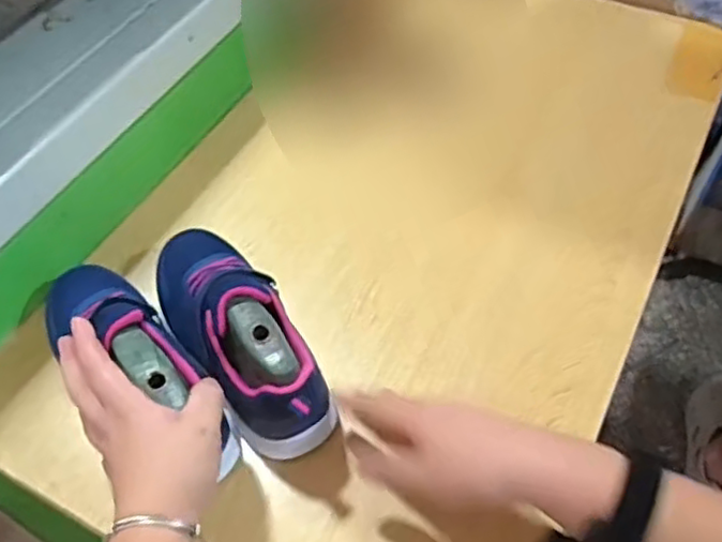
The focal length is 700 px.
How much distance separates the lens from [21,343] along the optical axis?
1.907 feet

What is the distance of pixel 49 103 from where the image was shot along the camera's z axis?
600 mm

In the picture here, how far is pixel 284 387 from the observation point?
0.469 m

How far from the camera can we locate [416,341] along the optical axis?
589mm

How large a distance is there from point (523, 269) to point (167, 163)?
0.367 meters

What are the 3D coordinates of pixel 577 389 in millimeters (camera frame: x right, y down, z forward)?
(176, 96, 565)

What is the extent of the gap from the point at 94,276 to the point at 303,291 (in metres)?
0.178

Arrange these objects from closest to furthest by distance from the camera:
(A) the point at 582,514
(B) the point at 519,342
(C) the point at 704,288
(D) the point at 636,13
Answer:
(A) the point at 582,514, (B) the point at 519,342, (D) the point at 636,13, (C) the point at 704,288

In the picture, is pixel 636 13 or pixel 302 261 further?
pixel 636 13

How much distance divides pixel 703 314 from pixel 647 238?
3.272 ft

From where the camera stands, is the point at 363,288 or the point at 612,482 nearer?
the point at 612,482

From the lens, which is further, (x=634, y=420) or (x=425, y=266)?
(x=634, y=420)

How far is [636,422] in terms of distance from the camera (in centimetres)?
138.2

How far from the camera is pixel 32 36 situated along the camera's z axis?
2.116ft

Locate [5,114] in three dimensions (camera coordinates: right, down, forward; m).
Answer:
(-0.299, -0.132, 0.589)

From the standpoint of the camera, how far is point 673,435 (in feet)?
4.551

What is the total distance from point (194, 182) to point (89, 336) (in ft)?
0.923

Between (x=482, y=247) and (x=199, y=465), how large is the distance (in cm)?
34.2

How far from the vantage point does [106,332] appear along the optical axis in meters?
0.479

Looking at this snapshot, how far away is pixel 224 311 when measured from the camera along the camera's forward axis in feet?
1.637

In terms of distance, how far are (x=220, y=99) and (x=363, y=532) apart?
467mm

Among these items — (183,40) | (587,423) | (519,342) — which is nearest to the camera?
(587,423)

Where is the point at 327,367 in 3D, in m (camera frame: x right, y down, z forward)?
(-0.028, 0.081, 0.583)
